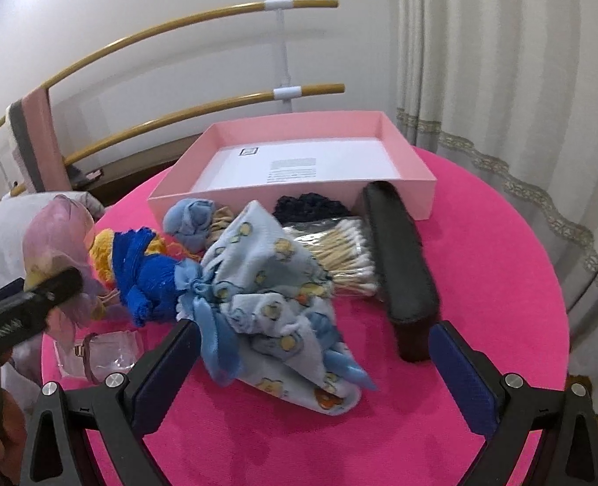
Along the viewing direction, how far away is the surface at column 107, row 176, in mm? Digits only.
1240

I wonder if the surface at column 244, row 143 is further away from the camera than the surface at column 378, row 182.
Yes.

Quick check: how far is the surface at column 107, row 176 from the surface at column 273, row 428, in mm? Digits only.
1623

